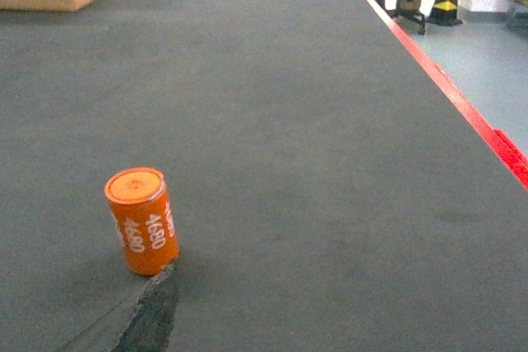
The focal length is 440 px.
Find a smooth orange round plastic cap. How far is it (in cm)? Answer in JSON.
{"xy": [138, 185], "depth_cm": 33.8}
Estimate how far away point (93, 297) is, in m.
0.35
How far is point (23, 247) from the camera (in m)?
0.39
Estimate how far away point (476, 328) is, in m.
0.34
